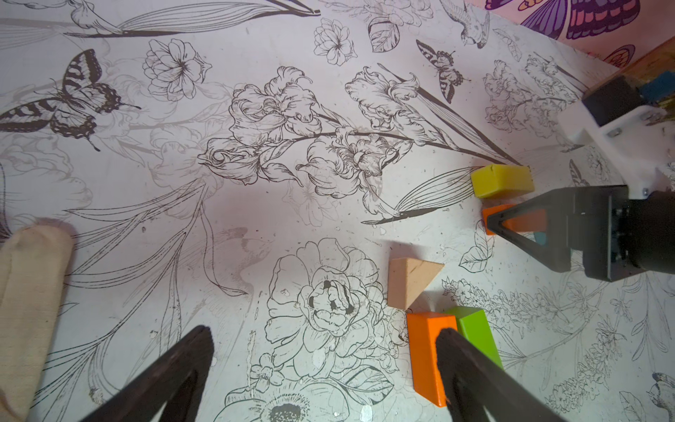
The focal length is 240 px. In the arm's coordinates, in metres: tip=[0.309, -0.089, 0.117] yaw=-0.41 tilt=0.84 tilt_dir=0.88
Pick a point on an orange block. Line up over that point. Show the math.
Orange block: at (425, 324)
Going straight down, the gripper lands at: (287, 316)
Error right in the image ≈ 0.111 m
Error up in the image ≈ -0.007 m
Image right, in the arm's axes = (cos(yaw), sin(yaw)) = (cos(-0.41), sin(-0.41)) = (0.917, -0.399)
Image up, in the arm's axes = (-sin(yaw), cos(yaw)) = (0.399, 0.917)
Move = error right × image right + error up × image up = 0.111 × (0.917, -0.399) + (-0.007) × (0.399, 0.917) = (0.099, -0.051) m
Target = tip + move = (0.309, -0.089) + (0.099, -0.051) = (0.408, -0.140) m
Length of the move = √(0.099² + (-0.051)²) = 0.111 m
Lined up already (within 0.02 m)? 0.111 ≥ 0.02, so no
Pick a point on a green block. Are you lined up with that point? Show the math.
Green block: at (472, 320)
Going straight down, the gripper lands at: (287, 316)
Error right in the image ≈ 0.157 m
Error up in the image ≈ -0.005 m
Image right, in the arm's axes = (cos(yaw), sin(yaw)) = (cos(-0.41), sin(-0.41)) = (0.917, -0.399)
Image up, in the arm's axes = (-sin(yaw), cos(yaw)) = (0.399, 0.917)
Move = error right × image right + error up × image up = 0.157 × (0.917, -0.399) + (-0.005) × (0.399, 0.917) = (0.142, -0.067) m
Target = tip + move = (0.309, -0.089) + (0.142, -0.067) = (0.451, -0.156) m
Length of the move = √(0.142² + (-0.067)²) = 0.157 m
Lined up (within 0.02 m)? 0.157 ≥ 0.02, so no
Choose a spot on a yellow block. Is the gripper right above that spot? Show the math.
Yellow block: at (500, 180)
Going straight down, the gripper lands at: (287, 316)
Error right in the image ≈ 0.226 m
Error up in the image ≈ 0.127 m
Image right, in the arm's axes = (cos(yaw), sin(yaw)) = (cos(-0.41), sin(-0.41)) = (0.917, -0.399)
Image up, in the arm's axes = (-sin(yaw), cos(yaw)) = (0.399, 0.917)
Move = error right × image right + error up × image up = 0.226 × (0.917, -0.399) + 0.127 × (0.399, 0.917) = (0.258, 0.026) m
Target = tip + move = (0.309, -0.089) + (0.258, 0.026) = (0.567, -0.063) m
Length of the move = √(0.258² + 0.026²) = 0.259 m
Lined up (within 0.02 m)? 0.259 ≥ 0.02, so no
